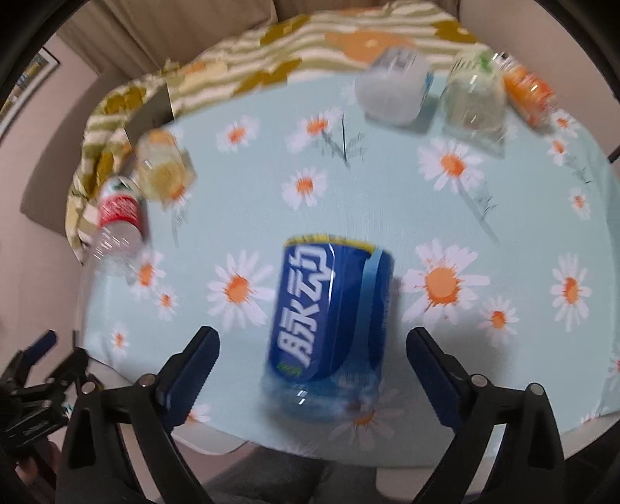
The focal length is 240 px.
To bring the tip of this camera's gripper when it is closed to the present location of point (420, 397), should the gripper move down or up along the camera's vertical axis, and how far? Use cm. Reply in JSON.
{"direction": "down", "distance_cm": 5.3}

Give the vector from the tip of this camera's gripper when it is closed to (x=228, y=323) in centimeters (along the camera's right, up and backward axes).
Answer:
(-6.7, -1.2, -5.1)

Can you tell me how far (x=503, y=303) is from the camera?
12.7cm

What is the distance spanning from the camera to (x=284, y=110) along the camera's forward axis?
231 mm

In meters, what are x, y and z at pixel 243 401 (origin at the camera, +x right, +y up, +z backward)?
(-0.052, -0.107, -0.158)

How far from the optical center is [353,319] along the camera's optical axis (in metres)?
0.10

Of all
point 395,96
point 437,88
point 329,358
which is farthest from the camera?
point 437,88

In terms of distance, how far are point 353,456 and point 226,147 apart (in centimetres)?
32.0

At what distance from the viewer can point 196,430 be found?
0.491 feet

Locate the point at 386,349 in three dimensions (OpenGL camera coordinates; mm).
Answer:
(50, -57, -144)

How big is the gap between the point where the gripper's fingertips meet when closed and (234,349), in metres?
0.08

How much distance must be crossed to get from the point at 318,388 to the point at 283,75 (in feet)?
2.37

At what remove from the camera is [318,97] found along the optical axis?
0.733 ft

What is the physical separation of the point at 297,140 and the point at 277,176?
0.05 meters

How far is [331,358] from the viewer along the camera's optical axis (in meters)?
0.10

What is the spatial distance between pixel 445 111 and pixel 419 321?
7.59 inches

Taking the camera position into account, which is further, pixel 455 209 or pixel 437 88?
pixel 437 88

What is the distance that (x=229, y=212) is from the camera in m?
0.21

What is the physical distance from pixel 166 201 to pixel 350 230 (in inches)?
8.91

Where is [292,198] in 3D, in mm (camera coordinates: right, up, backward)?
(-15, 55, -195)

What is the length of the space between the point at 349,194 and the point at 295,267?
9.7cm

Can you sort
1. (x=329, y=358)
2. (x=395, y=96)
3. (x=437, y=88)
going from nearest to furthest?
(x=329, y=358) < (x=395, y=96) < (x=437, y=88)

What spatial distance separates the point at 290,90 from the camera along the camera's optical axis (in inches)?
9.47

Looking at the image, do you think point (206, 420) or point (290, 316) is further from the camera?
point (206, 420)

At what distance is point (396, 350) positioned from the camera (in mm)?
142

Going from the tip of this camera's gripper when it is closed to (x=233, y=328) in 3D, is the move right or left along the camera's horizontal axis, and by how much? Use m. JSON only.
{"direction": "left", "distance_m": 0.062}
